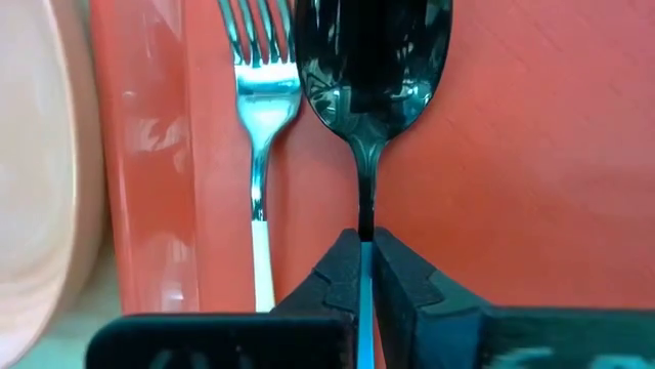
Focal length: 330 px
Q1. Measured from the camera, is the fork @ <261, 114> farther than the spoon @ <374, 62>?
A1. yes

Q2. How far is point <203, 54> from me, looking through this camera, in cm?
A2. about 12.5 cm

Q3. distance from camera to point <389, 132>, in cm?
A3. about 9.5 cm

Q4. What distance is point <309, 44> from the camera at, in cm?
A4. about 8.8 cm

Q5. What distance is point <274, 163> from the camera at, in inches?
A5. about 4.9 in

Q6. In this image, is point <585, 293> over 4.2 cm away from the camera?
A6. yes

